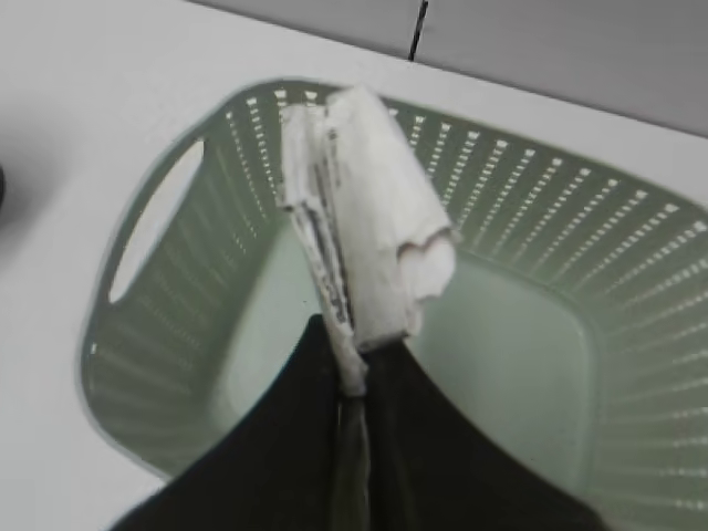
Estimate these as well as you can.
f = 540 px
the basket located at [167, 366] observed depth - 8.1 inches
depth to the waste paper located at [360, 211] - 3.9 inches
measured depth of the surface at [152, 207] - 11.1 inches
